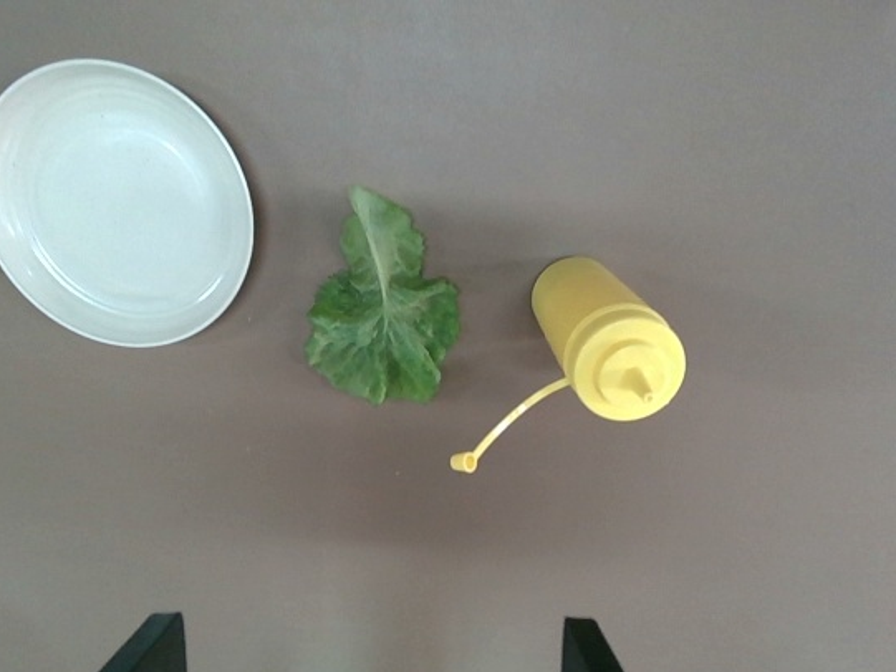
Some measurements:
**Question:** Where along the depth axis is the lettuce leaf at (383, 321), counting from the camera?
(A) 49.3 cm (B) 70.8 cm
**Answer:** A

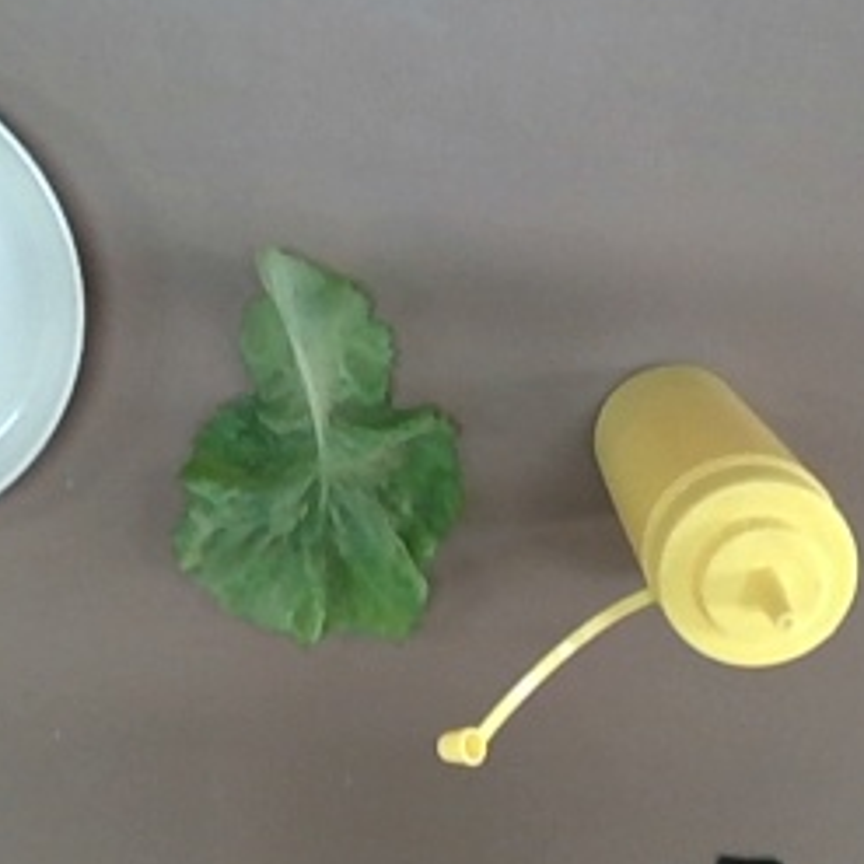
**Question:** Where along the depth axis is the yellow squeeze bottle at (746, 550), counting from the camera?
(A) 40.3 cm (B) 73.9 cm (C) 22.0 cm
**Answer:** A

